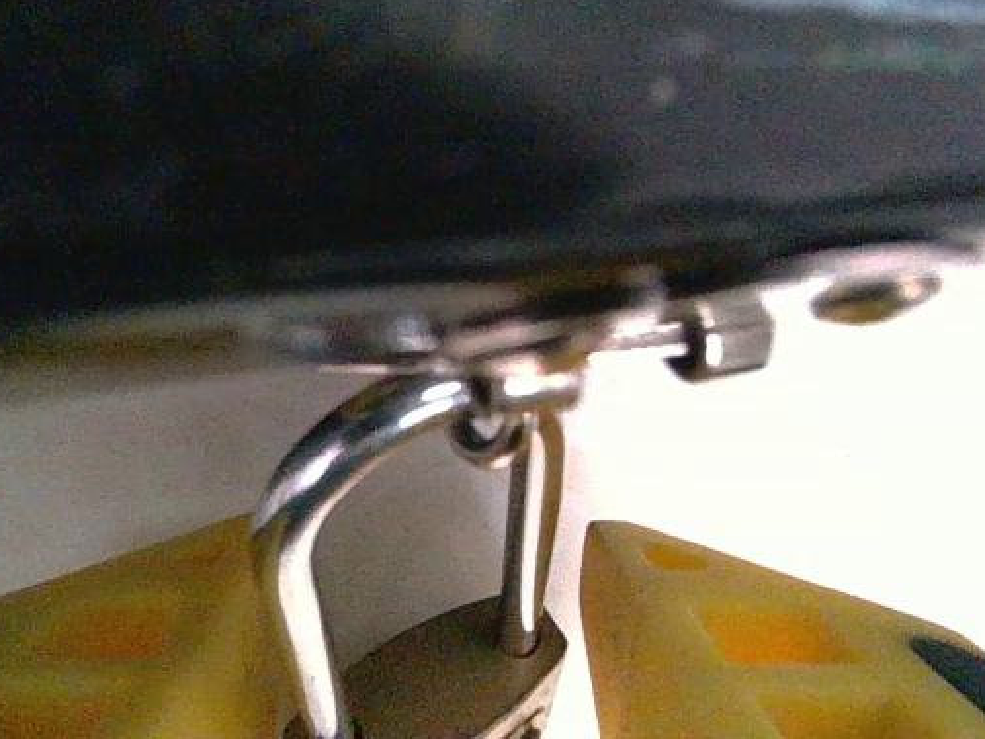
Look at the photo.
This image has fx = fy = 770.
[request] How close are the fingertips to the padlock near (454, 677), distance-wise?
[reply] 1.4 cm
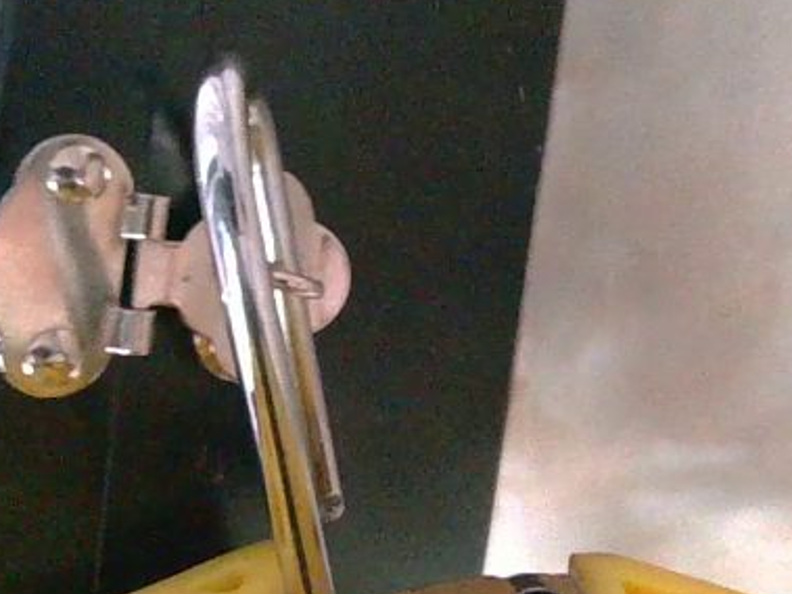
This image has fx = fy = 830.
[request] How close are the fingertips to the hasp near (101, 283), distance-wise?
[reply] 5.0 cm
